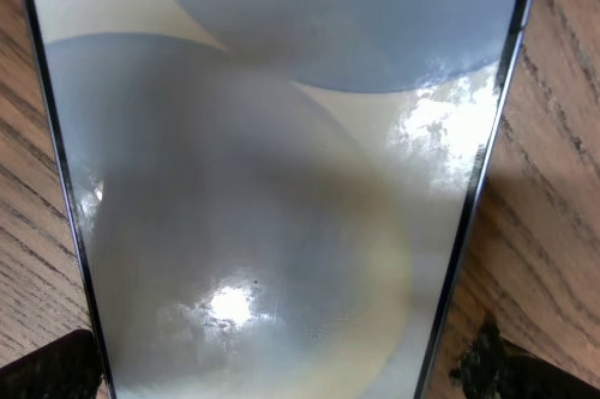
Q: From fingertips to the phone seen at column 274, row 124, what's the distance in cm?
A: Measured at the fingertips, my distance to the phone is 5.8 cm.
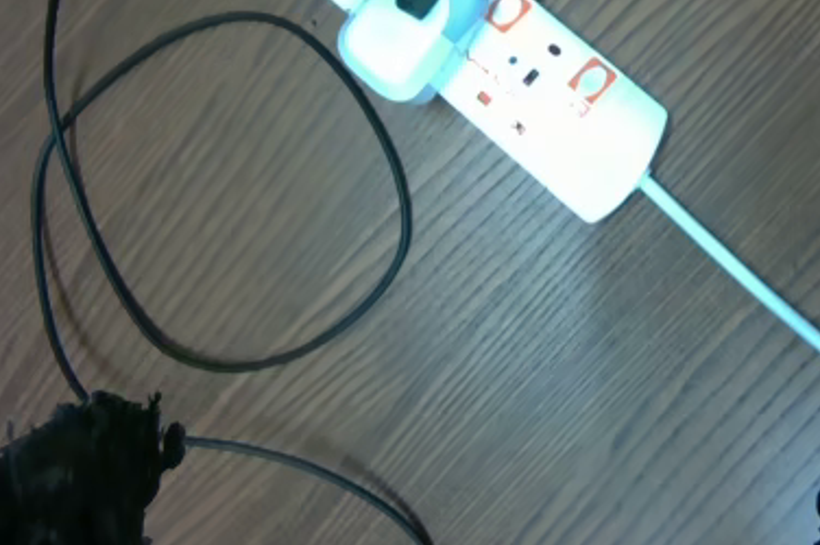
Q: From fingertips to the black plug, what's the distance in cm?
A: Measured at the fingertips, my distance to the black plug is 24.0 cm.
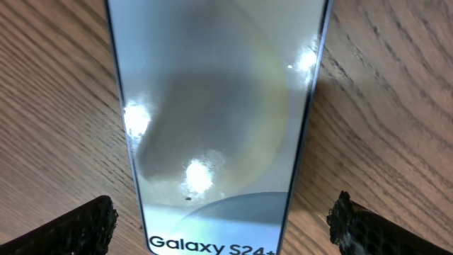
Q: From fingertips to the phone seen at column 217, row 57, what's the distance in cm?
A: Measured at the fingertips, my distance to the phone is 6.0 cm.
